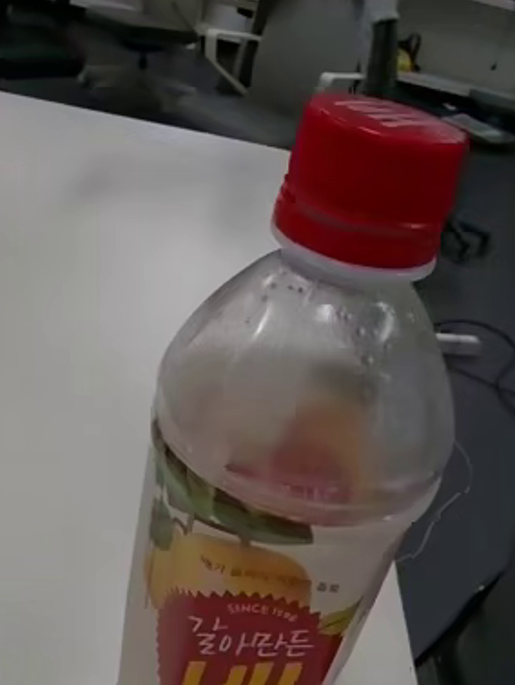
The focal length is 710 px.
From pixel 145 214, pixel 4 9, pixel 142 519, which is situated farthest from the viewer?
pixel 4 9

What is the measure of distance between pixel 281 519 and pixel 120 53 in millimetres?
3787

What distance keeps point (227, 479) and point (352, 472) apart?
24 mm

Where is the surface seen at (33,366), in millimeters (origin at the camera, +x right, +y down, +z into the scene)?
(-127, 14, 406)

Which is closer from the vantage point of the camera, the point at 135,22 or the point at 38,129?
the point at 38,129

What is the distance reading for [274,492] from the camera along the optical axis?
134mm

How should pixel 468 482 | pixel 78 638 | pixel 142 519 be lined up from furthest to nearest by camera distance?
pixel 468 482 → pixel 78 638 → pixel 142 519

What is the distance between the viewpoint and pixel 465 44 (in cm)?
563.6

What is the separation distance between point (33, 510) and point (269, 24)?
2.853 metres

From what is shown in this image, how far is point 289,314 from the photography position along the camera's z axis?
13.5cm

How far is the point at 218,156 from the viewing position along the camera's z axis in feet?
2.691

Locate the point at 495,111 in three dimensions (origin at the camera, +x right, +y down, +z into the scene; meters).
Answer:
(1.804, -1.728, 5.627)

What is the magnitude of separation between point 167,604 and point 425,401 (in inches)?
3.04

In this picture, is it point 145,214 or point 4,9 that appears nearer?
point 145,214

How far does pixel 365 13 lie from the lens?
2653 millimetres

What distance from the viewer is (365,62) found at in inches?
102.76

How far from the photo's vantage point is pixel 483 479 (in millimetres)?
1821

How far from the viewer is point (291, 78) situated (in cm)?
284.4

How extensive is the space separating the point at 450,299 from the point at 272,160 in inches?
80.82

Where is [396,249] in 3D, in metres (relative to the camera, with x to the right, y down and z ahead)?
(0.024, -0.016, 0.127)

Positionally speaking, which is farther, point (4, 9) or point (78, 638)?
point (4, 9)

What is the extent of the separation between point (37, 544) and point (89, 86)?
323.0 cm

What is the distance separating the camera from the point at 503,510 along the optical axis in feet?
5.646
